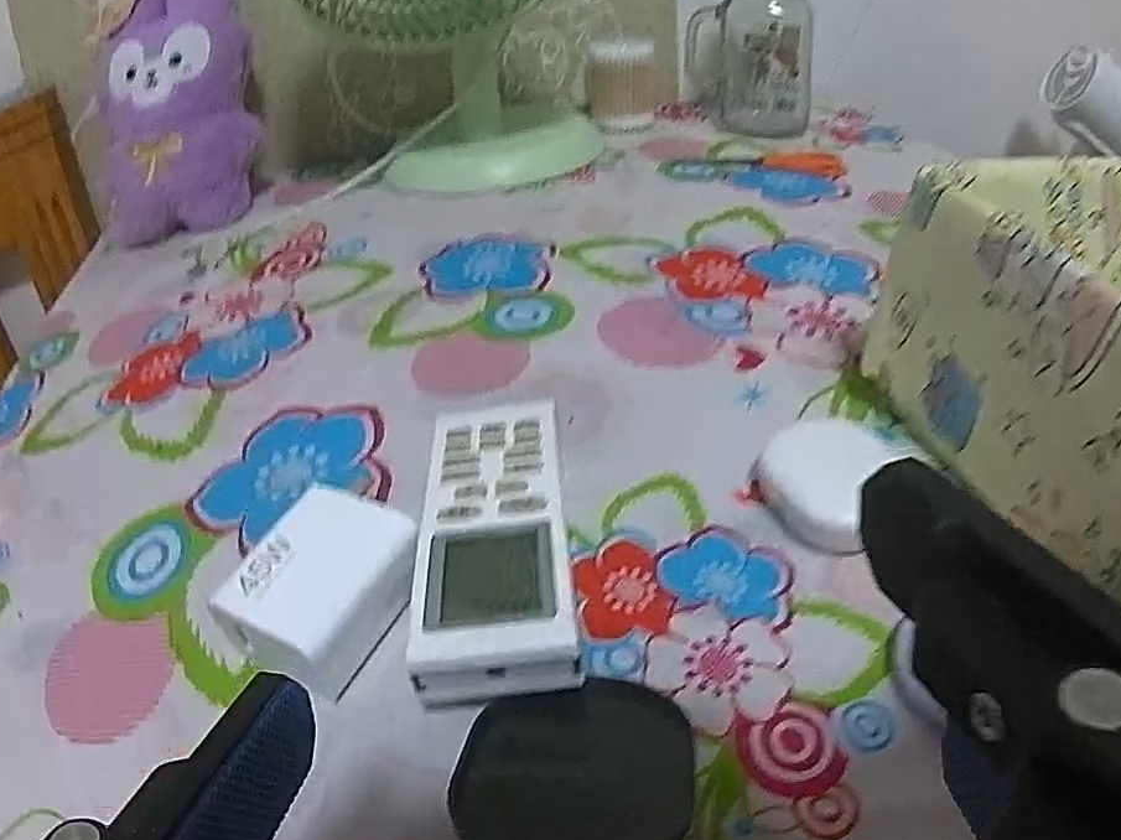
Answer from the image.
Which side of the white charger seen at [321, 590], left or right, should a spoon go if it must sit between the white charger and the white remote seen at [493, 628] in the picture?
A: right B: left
A
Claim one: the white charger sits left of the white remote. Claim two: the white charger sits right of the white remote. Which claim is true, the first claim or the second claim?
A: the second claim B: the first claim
B
